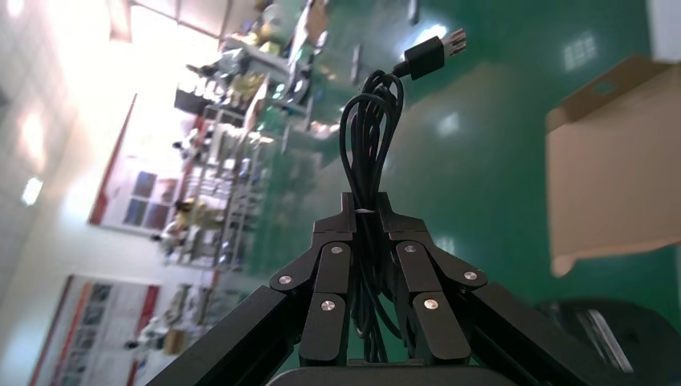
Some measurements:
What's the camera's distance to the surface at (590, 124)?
59.0cm
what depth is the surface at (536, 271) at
63.4cm
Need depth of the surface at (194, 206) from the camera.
571.6cm
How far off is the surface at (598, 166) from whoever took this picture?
55.0cm
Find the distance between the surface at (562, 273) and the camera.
58.7cm
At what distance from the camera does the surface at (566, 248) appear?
57.8cm
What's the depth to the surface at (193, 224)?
569.6cm
